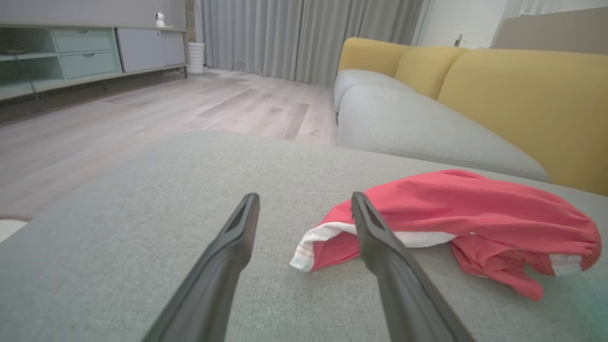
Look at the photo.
Distance of the garment @ (455, 213) from camera < 400 millimeters? Return a boolean.
Answer:
True
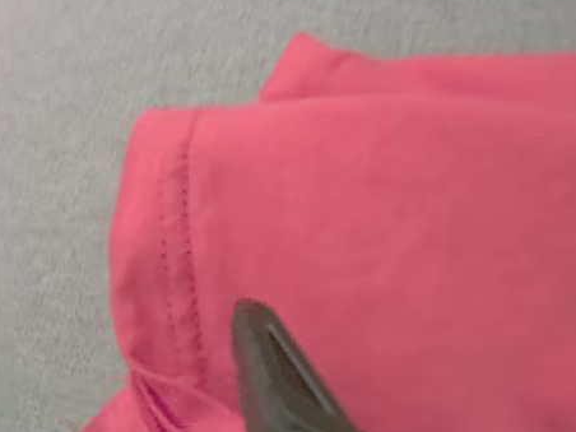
Distance of the surface at (89, 282) from camera < 100 millimeters? Return a boolean.
Answer:
False
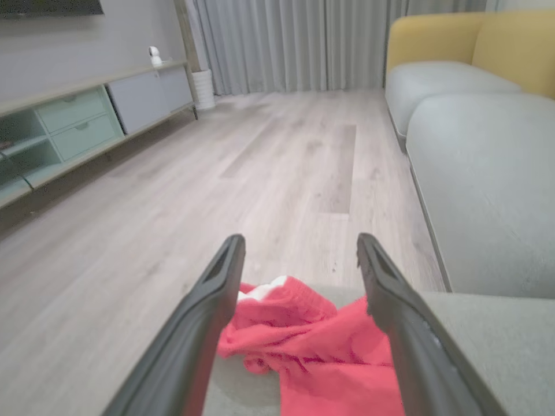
Distance of the surface at (84, 96) from camera < 2300 millimeters? Return a boolean.
Answer:
True
